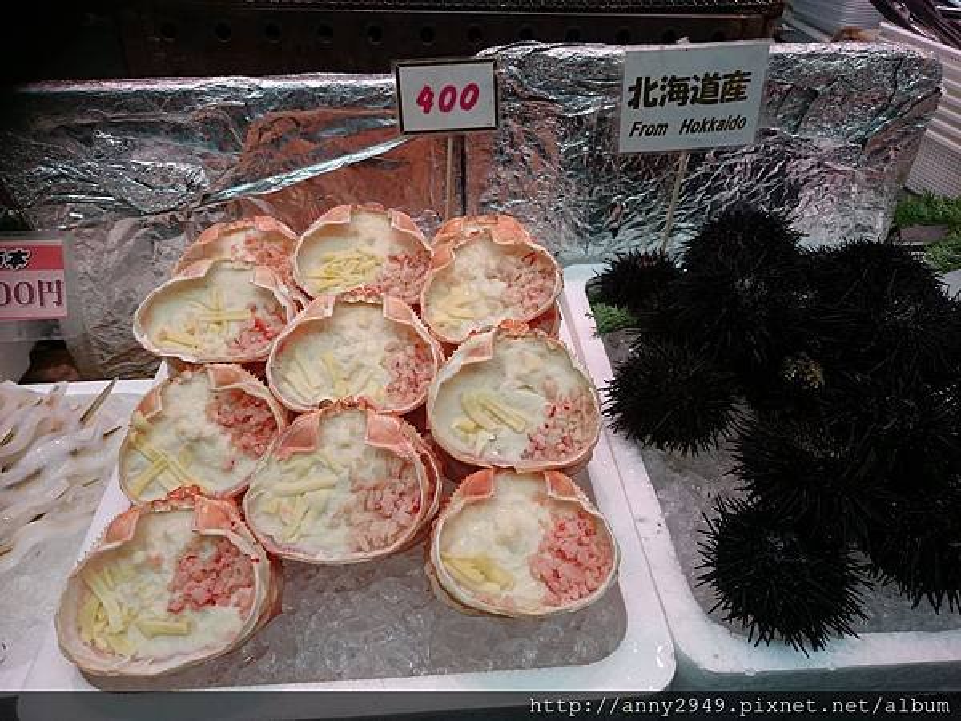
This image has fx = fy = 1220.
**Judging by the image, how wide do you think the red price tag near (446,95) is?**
2.4 inches

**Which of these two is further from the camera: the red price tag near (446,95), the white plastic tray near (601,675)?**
The red price tag

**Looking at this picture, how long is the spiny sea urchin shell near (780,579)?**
3.7 inches

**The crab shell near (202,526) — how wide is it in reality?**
4.4 inches

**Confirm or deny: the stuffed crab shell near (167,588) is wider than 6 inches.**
Nope

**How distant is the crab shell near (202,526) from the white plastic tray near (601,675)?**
8.5 inches

